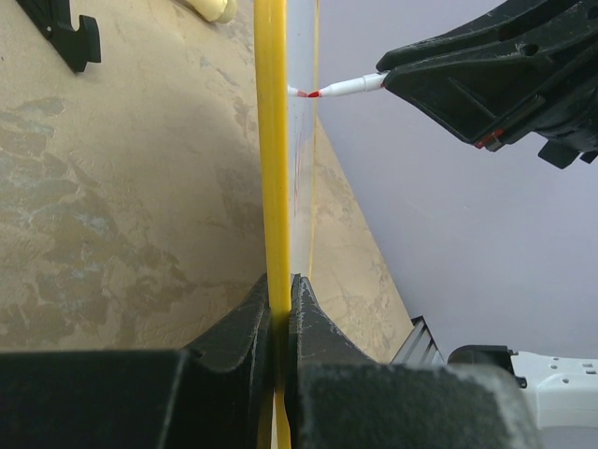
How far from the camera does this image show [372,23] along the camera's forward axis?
71.3cm

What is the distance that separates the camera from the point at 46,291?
199 millimetres

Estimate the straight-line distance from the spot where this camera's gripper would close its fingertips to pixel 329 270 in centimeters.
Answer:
34.9

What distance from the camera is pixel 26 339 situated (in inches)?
7.20

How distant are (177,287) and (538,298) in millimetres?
608

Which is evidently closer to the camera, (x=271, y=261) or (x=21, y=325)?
(x=271, y=261)

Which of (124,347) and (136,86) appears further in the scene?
(136,86)

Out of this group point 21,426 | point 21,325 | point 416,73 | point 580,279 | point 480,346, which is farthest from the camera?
point 580,279

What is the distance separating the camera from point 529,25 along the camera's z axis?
224 millimetres

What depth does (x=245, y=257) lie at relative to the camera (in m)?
0.354

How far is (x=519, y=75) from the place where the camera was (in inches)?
8.59

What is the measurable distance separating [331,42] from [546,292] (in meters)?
0.626

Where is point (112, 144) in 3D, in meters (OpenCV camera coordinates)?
(-0.149, -0.064, 0.280)

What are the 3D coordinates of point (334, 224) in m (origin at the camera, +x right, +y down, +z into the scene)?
(0.046, -0.004, 0.576)

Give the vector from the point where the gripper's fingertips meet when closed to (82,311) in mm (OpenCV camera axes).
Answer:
(-121, 25, 62)

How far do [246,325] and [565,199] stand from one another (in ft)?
2.170

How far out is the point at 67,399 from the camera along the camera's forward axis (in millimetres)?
31

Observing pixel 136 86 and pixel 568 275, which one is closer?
pixel 136 86

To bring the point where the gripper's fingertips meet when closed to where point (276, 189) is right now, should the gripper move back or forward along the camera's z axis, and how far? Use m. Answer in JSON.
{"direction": "back", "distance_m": 0.060}

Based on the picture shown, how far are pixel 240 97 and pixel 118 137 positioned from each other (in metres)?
0.241

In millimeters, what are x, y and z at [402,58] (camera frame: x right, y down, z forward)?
(60, -104, 224)

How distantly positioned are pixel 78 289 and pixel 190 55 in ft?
1.068

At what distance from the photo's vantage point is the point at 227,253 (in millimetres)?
336

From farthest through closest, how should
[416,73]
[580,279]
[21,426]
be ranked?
[580,279] > [416,73] > [21,426]

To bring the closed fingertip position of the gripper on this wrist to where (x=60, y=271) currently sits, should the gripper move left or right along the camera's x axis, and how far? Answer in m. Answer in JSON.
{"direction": "left", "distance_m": 0.134}

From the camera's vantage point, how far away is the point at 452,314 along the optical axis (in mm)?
684

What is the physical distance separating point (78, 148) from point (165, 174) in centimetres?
7.2
